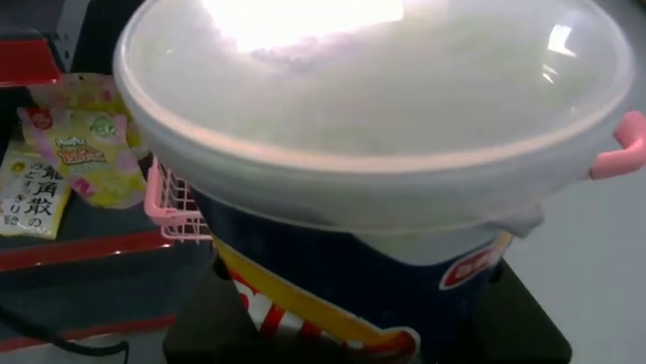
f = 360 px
The scene depth at pixel (21, 95) is 688 millimeters.
From the viewpoint of this photo, pixel (35, 73) is 339 millimeters away.
The estimated depth of pixel (191, 267) from the camera is 1021 millimeters.
The distance between the lens and pixel (21, 352) is 928 millimeters.
Along the camera's viewing axis, pixel (36, 316) is 923 millimeters out.
